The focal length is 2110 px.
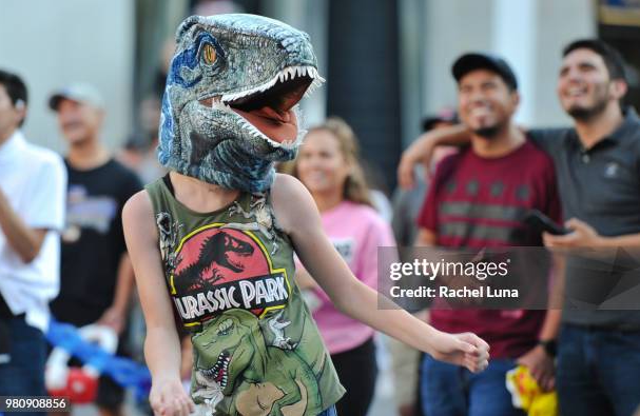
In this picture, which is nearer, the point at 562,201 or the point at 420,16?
the point at 562,201

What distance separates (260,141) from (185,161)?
0.37 m

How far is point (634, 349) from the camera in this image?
894 centimetres

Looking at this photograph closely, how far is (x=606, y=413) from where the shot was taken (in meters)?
9.24

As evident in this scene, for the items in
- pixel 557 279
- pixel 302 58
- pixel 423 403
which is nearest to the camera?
pixel 302 58

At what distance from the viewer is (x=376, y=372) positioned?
10522 mm

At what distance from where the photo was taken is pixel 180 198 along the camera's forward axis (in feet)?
21.8

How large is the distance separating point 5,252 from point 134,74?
49.2 ft

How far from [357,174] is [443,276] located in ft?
11.6

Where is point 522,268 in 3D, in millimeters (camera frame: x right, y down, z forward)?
(750, 223, 7808)

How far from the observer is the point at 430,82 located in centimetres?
2806

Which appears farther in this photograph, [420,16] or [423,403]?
[420,16]

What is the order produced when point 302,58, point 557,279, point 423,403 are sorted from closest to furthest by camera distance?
point 302,58
point 557,279
point 423,403

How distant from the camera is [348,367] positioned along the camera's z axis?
1017 centimetres

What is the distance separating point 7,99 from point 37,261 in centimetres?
81

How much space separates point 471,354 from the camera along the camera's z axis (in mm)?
6531

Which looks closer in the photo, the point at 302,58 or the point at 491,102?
the point at 302,58

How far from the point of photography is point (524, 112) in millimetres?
23398

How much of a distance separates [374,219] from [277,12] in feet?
58.6

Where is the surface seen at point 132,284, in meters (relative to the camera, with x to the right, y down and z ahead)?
(-1.24, 0.51, 13.93)

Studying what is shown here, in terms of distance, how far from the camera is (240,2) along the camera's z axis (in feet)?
90.9

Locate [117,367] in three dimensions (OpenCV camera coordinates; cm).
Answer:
(-121, 95, 1256)

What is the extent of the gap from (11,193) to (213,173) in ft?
12.0
